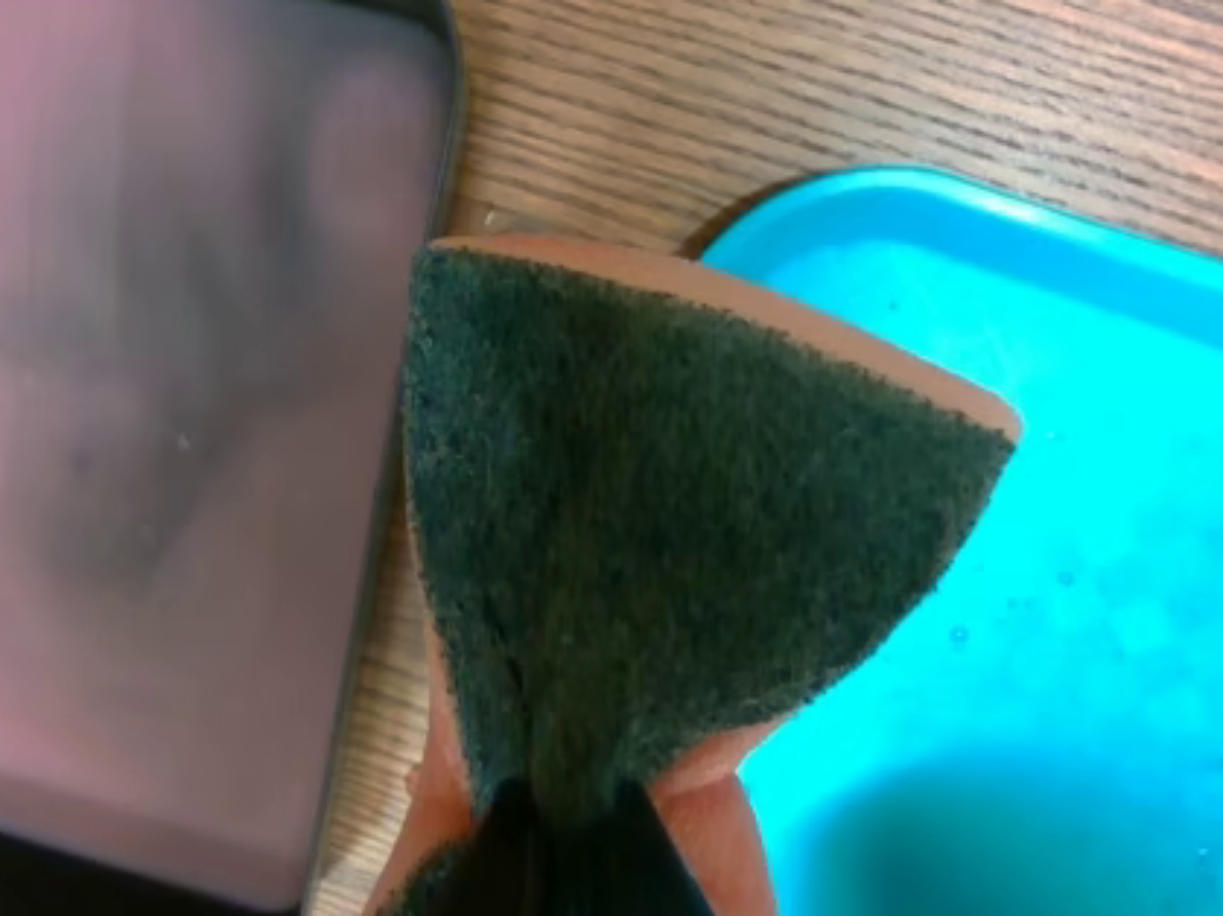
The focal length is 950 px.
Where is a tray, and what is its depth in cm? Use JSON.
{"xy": [1125, 806], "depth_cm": 24.2}
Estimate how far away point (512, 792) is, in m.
0.087
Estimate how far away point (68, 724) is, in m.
0.279
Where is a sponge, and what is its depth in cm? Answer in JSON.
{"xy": [701, 474], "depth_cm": 8.8}
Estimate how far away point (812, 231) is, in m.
0.209
